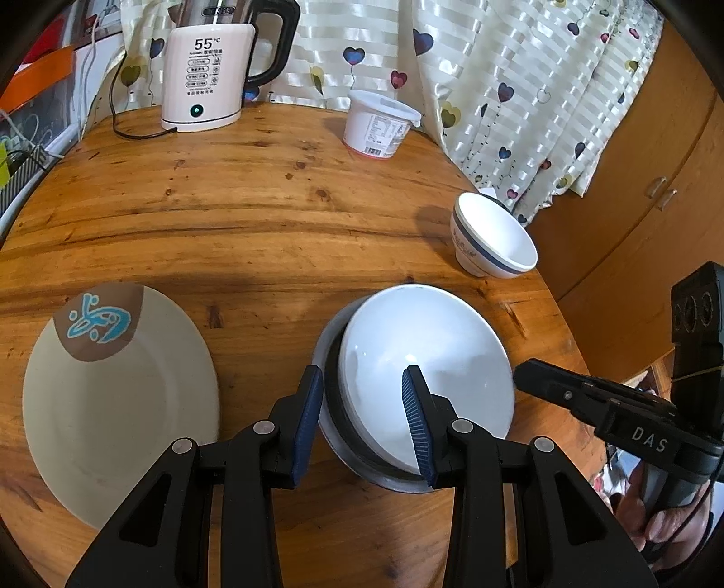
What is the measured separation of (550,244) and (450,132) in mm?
593

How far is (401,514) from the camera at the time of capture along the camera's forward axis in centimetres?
14.2

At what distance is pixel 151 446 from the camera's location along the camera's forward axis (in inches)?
3.93

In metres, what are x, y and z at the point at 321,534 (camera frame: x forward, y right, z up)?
(0.122, -0.023, -0.138)

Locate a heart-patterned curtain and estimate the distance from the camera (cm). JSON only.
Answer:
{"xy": [521, 90], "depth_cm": 53.9}

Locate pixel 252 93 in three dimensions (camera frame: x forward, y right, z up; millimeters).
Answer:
(412, -217, 425)

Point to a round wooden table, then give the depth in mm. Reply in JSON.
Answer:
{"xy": [281, 235], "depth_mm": 242}

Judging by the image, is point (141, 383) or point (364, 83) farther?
point (364, 83)

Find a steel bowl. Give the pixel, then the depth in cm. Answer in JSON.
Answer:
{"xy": [331, 416], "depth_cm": 12.8}

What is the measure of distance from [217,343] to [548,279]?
43.64 inches

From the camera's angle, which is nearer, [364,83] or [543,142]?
[364,83]

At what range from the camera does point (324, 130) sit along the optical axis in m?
0.417

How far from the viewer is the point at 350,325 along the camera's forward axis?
14.1cm

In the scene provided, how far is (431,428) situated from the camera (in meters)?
0.080

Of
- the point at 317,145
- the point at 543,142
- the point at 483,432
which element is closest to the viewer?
the point at 483,432

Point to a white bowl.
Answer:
(426, 362)

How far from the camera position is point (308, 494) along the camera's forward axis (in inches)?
5.34

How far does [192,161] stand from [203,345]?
269 millimetres

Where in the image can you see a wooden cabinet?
(643,203)

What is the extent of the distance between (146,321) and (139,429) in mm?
64

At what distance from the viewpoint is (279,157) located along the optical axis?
0.320m

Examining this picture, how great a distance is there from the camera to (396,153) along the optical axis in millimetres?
442
